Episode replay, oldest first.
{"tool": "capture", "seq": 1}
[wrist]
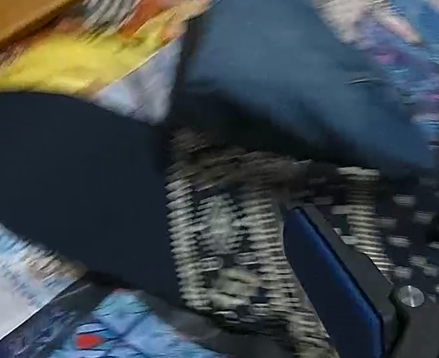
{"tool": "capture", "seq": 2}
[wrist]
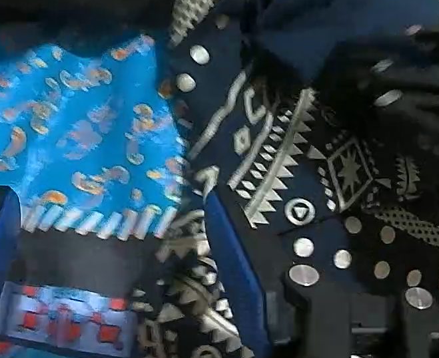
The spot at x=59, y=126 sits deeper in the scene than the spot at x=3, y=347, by 5.1 cm.
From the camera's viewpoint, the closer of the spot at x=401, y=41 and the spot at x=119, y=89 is the spot at x=401, y=41.
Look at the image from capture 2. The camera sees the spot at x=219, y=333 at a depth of 15.4 cm.
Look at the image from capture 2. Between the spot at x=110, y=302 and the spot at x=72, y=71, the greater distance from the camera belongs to the spot at x=72, y=71.
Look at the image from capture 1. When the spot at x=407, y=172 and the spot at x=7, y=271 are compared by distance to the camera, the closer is the spot at x=7, y=271.
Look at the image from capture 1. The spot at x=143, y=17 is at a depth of 75.8 cm.
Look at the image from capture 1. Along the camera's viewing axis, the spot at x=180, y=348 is 26.4 cm out.
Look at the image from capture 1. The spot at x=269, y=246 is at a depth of 31.1 cm.
